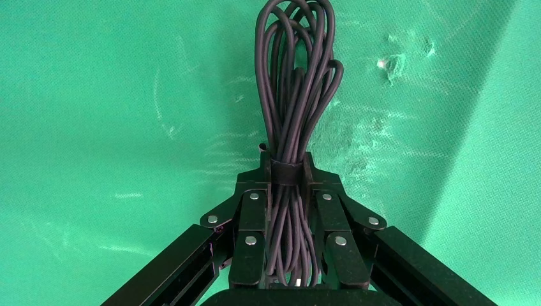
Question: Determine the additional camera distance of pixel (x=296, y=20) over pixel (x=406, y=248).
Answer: roughly 0.051 meters

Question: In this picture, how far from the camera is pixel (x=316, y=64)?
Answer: roughly 0.135 meters

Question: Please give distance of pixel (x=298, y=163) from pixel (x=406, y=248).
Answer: roughly 0.069 meters

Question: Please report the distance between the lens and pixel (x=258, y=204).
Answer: roughly 0.115 meters

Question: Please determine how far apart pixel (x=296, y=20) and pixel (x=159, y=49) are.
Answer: roughly 0.081 meters

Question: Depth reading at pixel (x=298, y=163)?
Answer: roughly 0.148 meters

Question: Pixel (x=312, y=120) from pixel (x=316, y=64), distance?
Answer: roughly 0.028 meters

